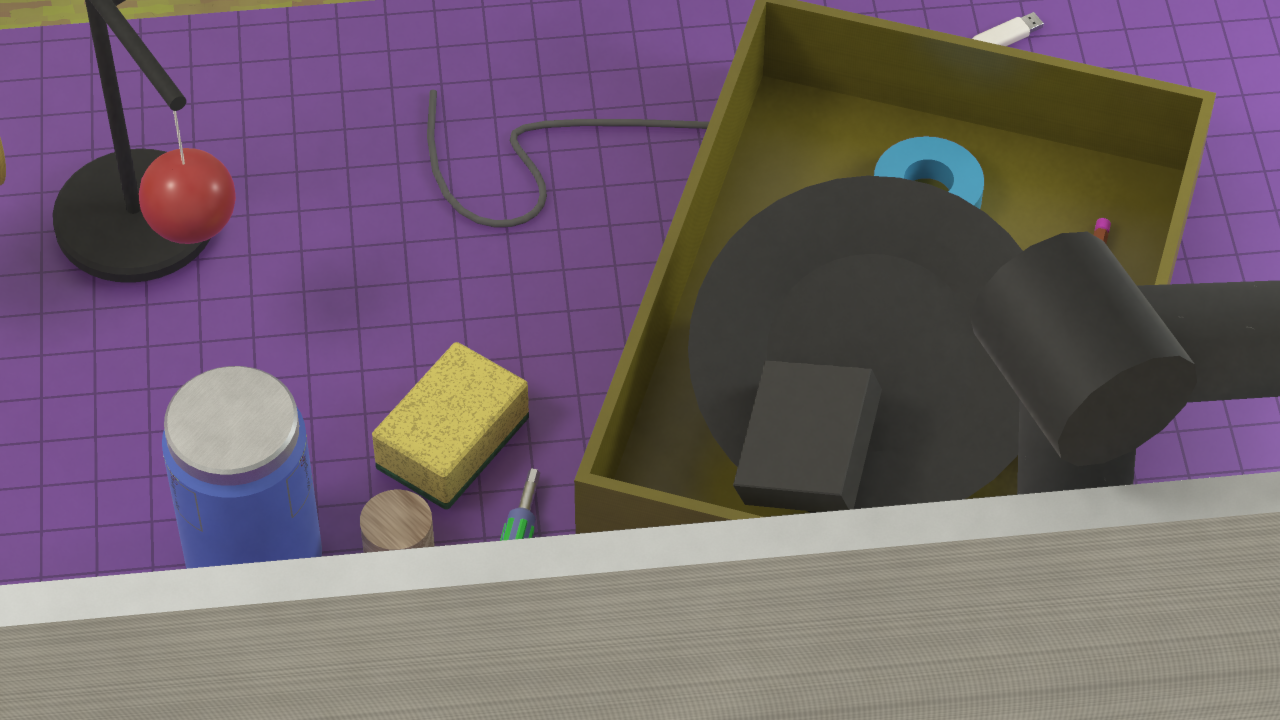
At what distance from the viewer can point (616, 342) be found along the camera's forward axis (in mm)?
2030

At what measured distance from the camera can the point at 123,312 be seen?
2043 mm

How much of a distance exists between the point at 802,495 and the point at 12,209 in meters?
0.573

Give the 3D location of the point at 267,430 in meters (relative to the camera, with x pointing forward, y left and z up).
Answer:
(1.812, 0.208, -0.039)

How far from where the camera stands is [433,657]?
1.375 m

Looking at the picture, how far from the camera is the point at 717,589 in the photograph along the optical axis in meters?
1.356

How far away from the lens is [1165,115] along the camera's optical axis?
2.074 metres

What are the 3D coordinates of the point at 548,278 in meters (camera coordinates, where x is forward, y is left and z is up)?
(2.060, 0.058, 0.052)

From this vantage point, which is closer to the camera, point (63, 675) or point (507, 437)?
point (63, 675)

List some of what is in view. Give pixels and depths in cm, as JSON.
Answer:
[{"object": "sponge", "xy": [451, 425], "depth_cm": 194.6}, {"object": "cylinder", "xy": [396, 522], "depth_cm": 190.6}]

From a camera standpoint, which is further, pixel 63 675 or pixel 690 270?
pixel 690 270

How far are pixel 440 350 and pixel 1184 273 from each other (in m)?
0.474

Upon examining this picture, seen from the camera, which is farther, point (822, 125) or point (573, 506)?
point (822, 125)

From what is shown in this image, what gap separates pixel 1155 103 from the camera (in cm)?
206.8

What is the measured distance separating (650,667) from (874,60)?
2.621 ft

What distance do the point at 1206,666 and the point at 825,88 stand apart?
30.60 inches

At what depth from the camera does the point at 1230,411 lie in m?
2.000

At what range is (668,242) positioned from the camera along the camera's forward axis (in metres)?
1.982
